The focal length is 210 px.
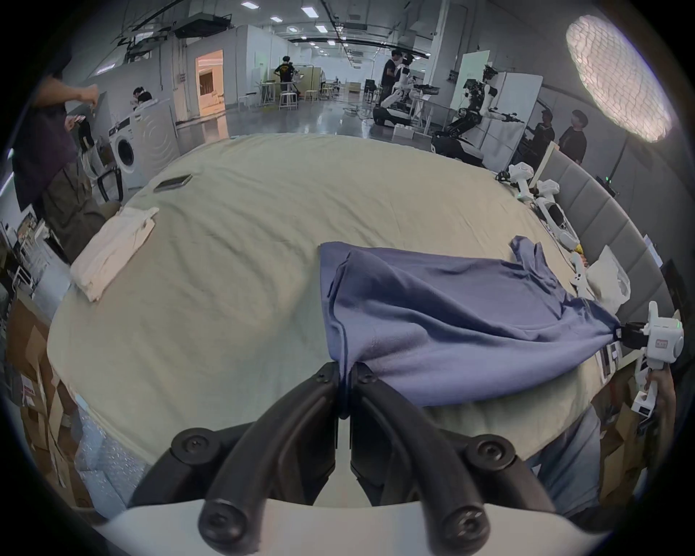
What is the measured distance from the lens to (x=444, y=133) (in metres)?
2.029

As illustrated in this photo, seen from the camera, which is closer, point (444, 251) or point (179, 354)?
point (179, 354)

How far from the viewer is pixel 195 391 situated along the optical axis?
0.181 metres

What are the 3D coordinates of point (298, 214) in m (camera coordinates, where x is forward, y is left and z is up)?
(0.393, 0.099, 0.130)

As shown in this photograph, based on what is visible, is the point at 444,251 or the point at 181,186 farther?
the point at 181,186

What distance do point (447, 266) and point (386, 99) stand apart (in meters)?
4.032

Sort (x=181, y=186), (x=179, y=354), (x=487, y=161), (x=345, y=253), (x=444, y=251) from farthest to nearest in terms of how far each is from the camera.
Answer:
(x=487, y=161)
(x=181, y=186)
(x=444, y=251)
(x=345, y=253)
(x=179, y=354)

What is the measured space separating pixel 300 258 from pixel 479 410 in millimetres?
355

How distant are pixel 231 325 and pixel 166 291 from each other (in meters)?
0.149

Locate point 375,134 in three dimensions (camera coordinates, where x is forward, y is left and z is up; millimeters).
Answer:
(2640, -417, 2214)

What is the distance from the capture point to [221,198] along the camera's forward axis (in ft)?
1.347

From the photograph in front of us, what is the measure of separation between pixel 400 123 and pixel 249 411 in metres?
4.088

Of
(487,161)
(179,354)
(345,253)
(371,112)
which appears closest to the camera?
(179,354)

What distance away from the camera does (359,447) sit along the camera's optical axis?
7.6 centimetres

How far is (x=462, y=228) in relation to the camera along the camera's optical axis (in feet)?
1.466

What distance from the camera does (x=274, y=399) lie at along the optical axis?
19.7cm

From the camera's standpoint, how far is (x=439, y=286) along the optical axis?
0.306 m

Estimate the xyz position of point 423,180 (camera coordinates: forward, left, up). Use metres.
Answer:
(0.584, -0.244, 0.318)

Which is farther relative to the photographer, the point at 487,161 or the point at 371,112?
the point at 371,112

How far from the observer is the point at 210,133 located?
8.509 feet

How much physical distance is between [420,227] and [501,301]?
225mm

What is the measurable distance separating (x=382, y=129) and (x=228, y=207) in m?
3.567

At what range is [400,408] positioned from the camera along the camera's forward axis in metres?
0.066
